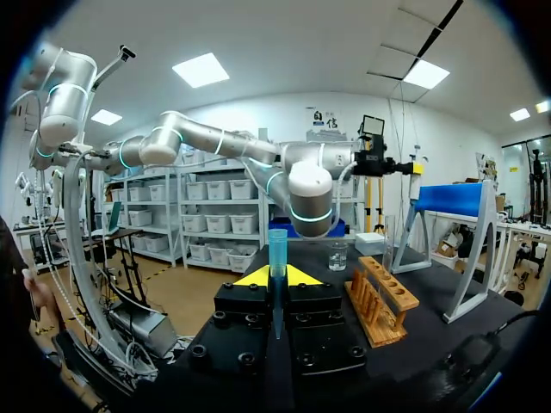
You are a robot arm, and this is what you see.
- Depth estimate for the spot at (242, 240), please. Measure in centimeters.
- 240 cm
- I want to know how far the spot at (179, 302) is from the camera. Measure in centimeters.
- 138 cm
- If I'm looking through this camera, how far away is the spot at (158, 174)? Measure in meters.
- 2.30 m
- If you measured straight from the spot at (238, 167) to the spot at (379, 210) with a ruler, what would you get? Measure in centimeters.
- 177 cm
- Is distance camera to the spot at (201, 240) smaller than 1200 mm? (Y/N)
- N
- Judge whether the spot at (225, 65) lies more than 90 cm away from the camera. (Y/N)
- Y
